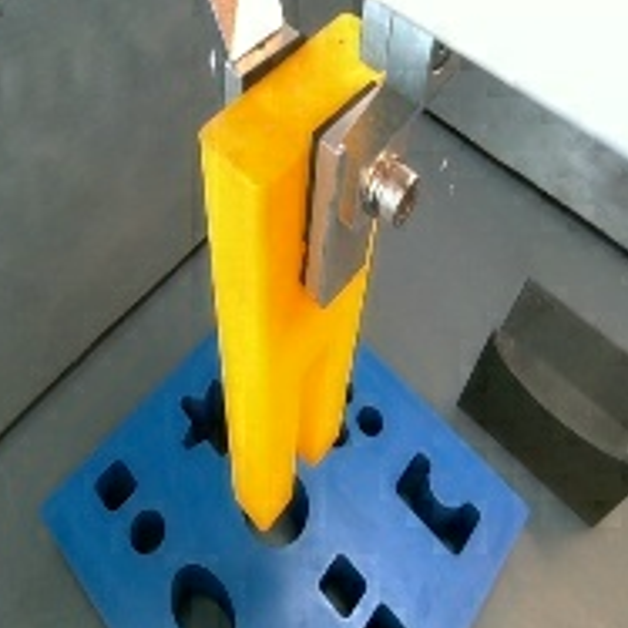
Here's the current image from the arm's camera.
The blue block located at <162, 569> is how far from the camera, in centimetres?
30.9 cm
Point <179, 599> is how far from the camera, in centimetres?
32.8 cm
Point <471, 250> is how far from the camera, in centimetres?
53.6 cm
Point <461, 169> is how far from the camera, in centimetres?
59.2 cm
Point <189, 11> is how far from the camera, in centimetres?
48.3 cm
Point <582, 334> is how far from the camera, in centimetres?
45.6 cm
